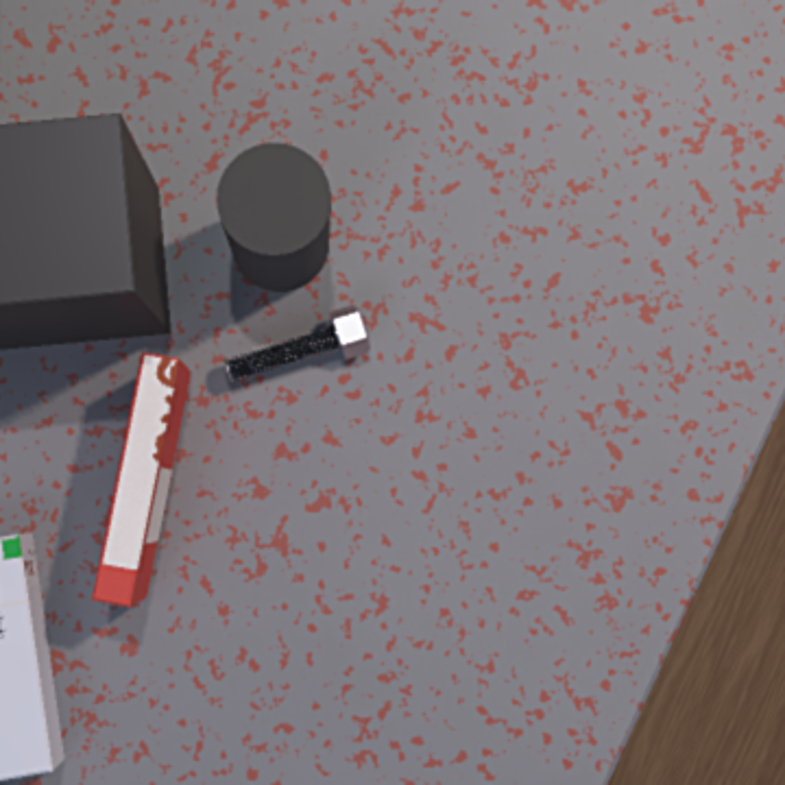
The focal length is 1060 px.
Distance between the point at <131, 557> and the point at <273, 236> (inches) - 4 in
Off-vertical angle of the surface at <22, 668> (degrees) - 89°
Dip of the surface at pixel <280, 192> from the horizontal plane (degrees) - 0°
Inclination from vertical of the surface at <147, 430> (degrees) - 90°
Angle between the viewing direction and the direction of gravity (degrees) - 7°
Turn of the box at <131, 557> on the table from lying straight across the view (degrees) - 80°
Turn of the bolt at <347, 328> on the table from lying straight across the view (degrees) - 18°
